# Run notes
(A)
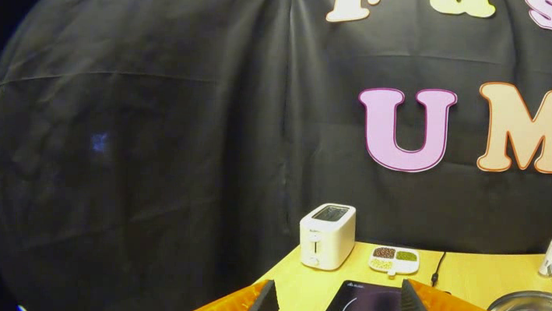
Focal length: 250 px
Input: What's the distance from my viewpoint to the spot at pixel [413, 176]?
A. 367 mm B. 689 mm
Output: B
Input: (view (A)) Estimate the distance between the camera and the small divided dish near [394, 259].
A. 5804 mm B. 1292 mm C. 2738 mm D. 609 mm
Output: D
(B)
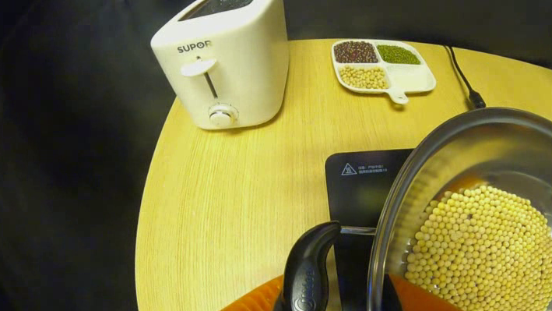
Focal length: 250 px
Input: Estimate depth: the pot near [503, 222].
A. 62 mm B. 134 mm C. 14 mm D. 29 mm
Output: B
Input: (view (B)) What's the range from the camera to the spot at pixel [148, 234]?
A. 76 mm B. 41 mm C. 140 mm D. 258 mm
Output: D
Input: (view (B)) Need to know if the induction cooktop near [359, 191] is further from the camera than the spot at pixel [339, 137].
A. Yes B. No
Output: B
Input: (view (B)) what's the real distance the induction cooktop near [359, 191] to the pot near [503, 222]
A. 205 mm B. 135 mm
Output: B
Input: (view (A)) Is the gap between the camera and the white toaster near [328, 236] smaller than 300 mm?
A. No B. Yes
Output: A
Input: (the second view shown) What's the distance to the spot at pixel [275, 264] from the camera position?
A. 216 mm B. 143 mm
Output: A
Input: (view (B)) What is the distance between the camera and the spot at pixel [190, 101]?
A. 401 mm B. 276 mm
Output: B
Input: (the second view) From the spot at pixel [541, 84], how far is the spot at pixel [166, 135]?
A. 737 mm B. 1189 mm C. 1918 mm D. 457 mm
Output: A
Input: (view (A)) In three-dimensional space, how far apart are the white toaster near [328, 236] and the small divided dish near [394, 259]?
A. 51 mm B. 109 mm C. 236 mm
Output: C
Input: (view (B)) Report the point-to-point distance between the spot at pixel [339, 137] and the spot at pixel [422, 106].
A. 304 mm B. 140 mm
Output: B
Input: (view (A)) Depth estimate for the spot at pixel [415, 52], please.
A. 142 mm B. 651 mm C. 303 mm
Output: B
